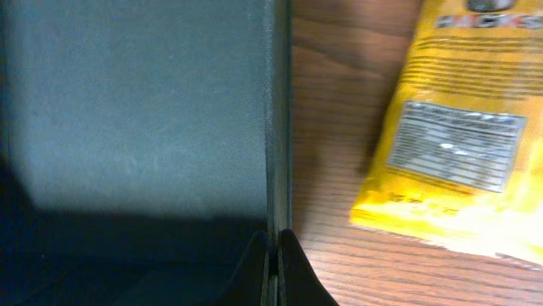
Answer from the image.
does the gripper need to shift right to line up with the yellow packet
Format: JSON

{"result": true}

how far away is the yellow packet from the camera in this shot
Report lengths in inches. Format: JSON

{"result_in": 4.4}

